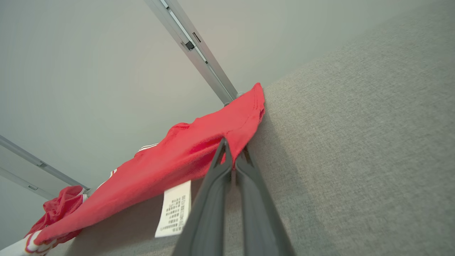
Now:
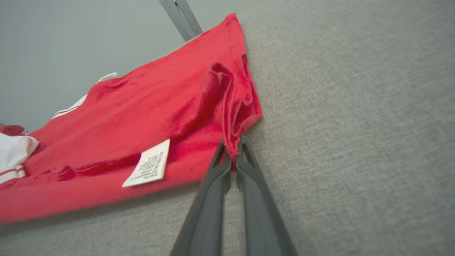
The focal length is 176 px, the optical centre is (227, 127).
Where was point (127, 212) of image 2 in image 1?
out of view
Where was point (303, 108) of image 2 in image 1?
[360, 232]
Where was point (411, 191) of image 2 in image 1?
out of view
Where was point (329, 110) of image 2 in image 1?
[392, 240]
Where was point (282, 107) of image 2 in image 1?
[335, 226]
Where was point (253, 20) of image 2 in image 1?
[288, 99]
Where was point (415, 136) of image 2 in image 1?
out of view
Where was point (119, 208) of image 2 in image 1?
out of view
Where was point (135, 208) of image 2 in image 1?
out of view
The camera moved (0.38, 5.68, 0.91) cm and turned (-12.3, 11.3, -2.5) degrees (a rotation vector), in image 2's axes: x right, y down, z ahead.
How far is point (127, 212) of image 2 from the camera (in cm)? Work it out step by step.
Same point in image 1: out of view, so can't triangulate
Depth ≈ 13.4 cm
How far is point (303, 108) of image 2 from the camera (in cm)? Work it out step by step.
Same point in image 1: (360, 232)
Lens distortion: too large to triangulate
Depth ≈ 12.4 cm
